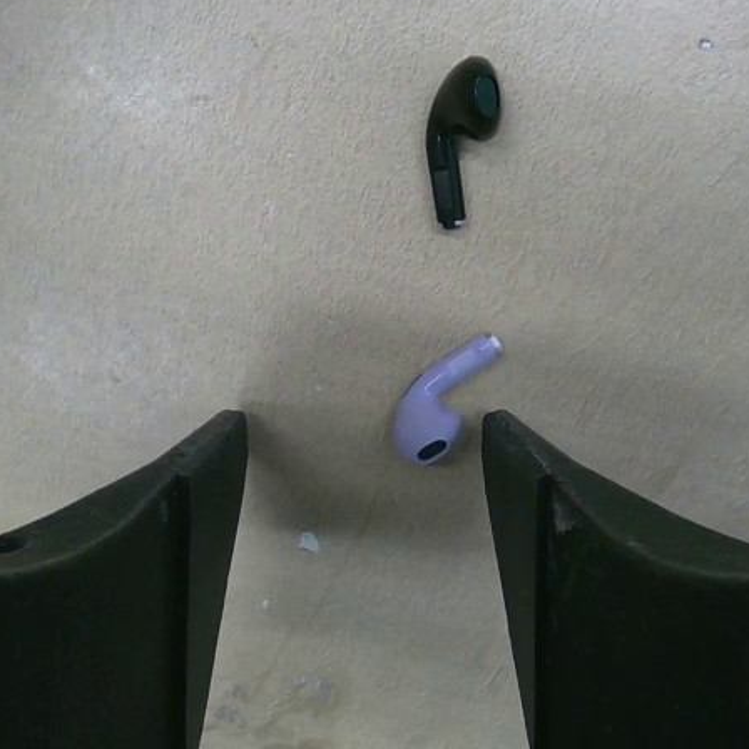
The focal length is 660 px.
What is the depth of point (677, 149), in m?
0.14
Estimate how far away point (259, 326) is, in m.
0.15
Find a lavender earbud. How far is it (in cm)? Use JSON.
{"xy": [427, 423], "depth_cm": 15.0}
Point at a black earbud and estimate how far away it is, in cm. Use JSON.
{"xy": [467, 106], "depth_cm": 12.1}
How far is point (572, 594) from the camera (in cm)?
8.4
